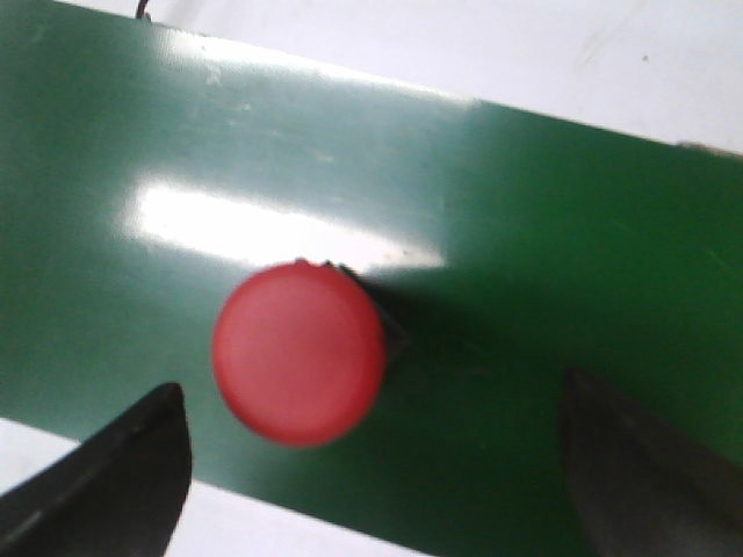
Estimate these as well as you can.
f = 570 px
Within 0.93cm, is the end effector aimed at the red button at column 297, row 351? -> No.
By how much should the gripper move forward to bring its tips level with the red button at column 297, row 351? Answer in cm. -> 1cm.
